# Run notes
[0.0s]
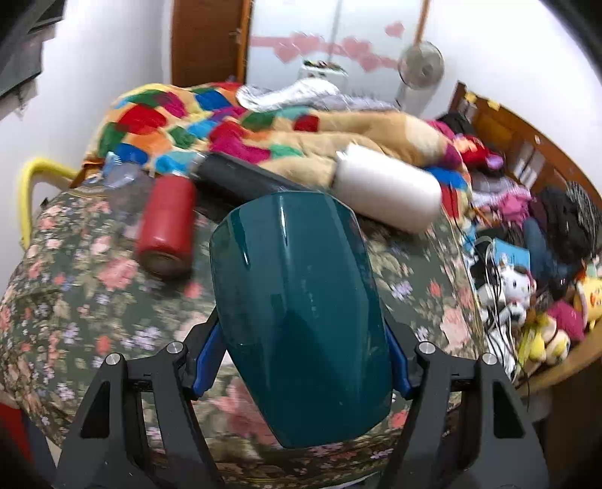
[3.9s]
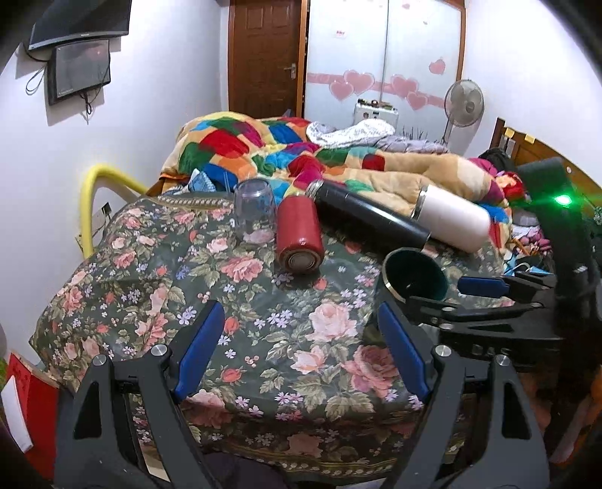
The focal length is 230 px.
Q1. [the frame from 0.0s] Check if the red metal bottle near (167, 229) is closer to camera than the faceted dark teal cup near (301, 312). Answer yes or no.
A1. no

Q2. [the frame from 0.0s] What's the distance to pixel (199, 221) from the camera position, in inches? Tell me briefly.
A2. Maybe 10.7 inches.

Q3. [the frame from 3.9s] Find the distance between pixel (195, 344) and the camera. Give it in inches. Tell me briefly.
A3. Roughly 3.0 inches from the viewpoint.

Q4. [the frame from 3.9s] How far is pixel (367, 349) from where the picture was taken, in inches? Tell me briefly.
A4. Somewhere near 9.1 inches.

